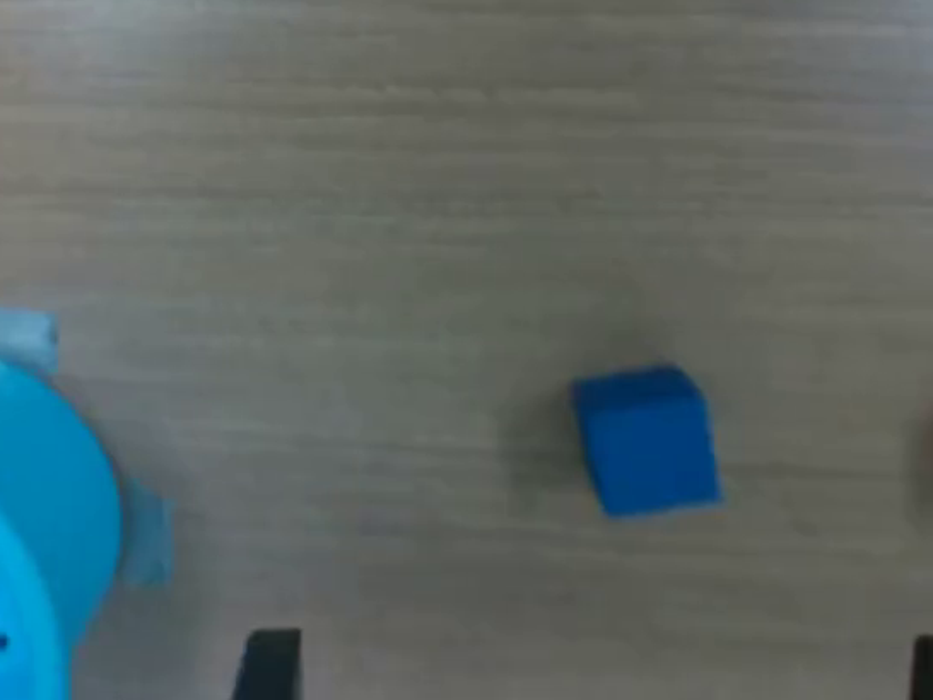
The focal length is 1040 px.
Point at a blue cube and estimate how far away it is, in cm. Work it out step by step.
Location: (643, 419)
Opposite edges: (634, 370), (657, 510)
Size in the image = √((657 − 634)² + (510 − 370)²) = 142 px
Physical size ≈ 3.4 cm
Depth = focal length × physical size / size in the image = 1040 × 3.4 / 142 = 24.9 cm
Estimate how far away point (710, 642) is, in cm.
26.8
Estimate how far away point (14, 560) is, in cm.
18.7
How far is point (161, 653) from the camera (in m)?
0.269
